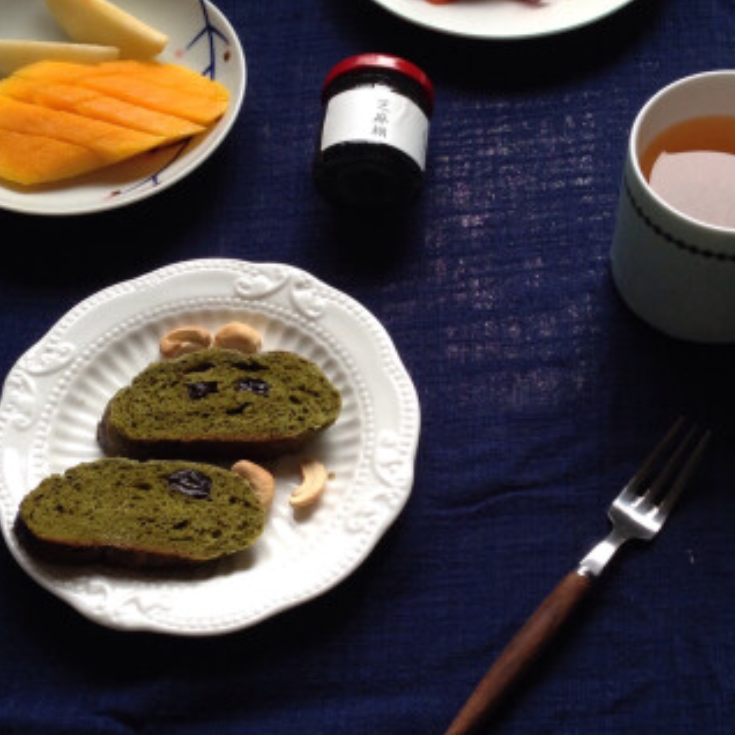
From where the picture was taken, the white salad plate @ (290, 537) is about 849 mm away.
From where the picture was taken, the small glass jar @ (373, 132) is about 914 mm away.
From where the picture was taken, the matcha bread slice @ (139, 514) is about 841 mm away.
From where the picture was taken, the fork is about 830 mm away.
